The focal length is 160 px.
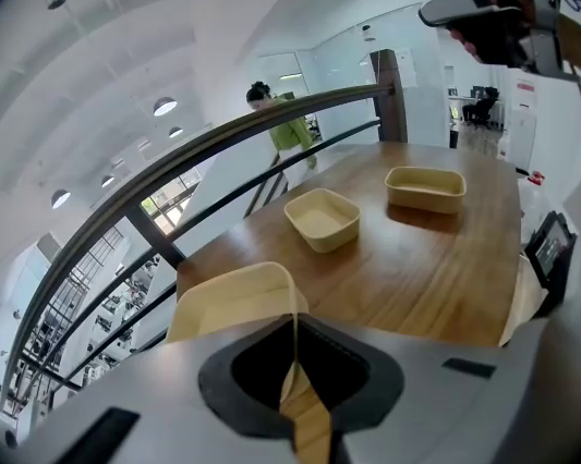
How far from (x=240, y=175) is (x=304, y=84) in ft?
10.022

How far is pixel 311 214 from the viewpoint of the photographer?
0.380 m

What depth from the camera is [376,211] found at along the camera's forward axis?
321mm

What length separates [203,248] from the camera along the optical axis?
1.533 feet

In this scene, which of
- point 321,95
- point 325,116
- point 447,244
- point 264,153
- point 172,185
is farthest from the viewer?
point 172,185

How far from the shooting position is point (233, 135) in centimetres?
50.2

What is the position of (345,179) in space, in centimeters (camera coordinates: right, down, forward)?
(17.0, -16.6, 49.0)

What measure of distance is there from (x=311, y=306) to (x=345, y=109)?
419.2 cm

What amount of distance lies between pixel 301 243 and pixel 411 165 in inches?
17.16

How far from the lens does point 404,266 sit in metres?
0.210

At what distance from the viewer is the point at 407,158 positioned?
46.9cm

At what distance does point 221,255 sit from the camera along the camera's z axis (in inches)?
15.89

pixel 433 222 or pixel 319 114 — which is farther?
pixel 319 114

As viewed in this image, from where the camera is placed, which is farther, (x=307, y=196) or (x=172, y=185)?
(x=172, y=185)

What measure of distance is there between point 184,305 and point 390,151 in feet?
2.512

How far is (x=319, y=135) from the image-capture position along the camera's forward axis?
4.024 m

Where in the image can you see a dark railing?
[218,154]

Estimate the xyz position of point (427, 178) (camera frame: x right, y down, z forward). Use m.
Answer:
(0.314, -0.125, 0.303)
